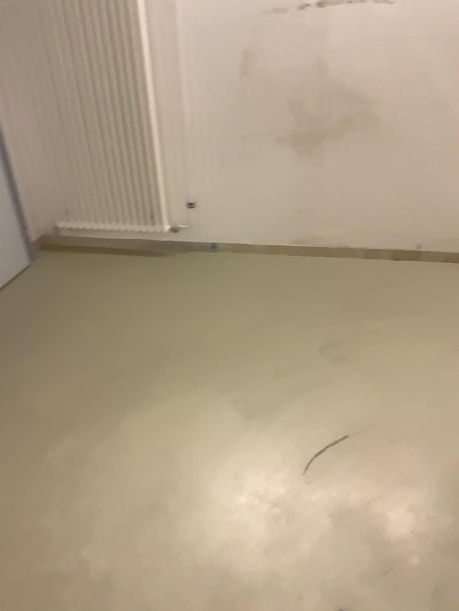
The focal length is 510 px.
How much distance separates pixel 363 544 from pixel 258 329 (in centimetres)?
117

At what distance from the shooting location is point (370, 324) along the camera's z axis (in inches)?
98.8

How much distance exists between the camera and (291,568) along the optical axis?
149cm

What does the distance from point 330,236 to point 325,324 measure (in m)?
0.74

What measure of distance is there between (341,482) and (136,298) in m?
1.52

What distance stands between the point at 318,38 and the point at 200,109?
2.29 feet

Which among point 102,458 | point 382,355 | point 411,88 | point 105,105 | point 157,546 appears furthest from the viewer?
point 105,105

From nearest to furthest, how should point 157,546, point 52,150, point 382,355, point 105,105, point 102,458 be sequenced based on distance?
point 157,546 < point 102,458 < point 382,355 < point 105,105 < point 52,150

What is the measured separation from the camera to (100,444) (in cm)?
191

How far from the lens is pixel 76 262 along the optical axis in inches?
126

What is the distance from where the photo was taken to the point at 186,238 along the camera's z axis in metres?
3.19

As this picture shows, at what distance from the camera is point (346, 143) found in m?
2.74

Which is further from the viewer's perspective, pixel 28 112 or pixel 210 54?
pixel 28 112

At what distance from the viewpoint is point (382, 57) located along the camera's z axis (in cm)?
250

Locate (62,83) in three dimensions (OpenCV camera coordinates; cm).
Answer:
(-89, -116, 272)

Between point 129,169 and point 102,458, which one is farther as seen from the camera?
point 129,169

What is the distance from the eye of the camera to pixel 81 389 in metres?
2.18

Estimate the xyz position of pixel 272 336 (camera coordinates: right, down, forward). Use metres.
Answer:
(0.21, 0.18, 2.46)

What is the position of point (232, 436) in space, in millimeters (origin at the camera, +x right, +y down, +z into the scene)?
(13, 526, 1933)

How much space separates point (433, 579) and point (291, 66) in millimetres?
2302

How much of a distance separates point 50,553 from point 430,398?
1.50 m

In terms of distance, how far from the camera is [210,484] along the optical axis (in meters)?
1.75

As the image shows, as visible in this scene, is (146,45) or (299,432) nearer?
(299,432)
